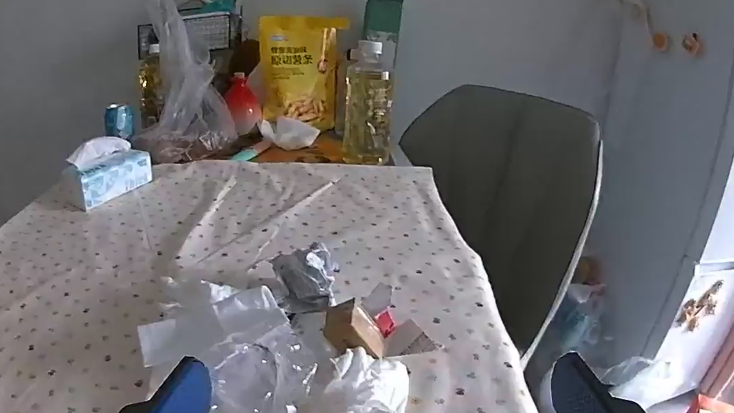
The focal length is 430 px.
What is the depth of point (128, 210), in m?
0.544
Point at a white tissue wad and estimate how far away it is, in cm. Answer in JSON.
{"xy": [365, 397], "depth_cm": 26.2}
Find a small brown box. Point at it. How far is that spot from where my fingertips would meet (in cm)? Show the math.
Where the fingertips would meet: pixel (378, 350), depth: about 13.1 cm
Small brown box: pixel (350, 326), depth: about 30.4 cm
Ahead = object depth - fingertip depth = 30.4 - 13.1 = 17.3 cm
Right of the fingertips: about -2.1 cm
Down from the fingertips: about 2.8 cm
Total distance = sqrt(ahead^2 + right^2 + down^2) = sqrt(17.3^2 + (-2.1)^2 + 2.8^2) = 17.7 cm
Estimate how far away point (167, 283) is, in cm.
35.6
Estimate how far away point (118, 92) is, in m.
1.043
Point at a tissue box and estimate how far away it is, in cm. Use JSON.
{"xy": [124, 170], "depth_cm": 57.9}
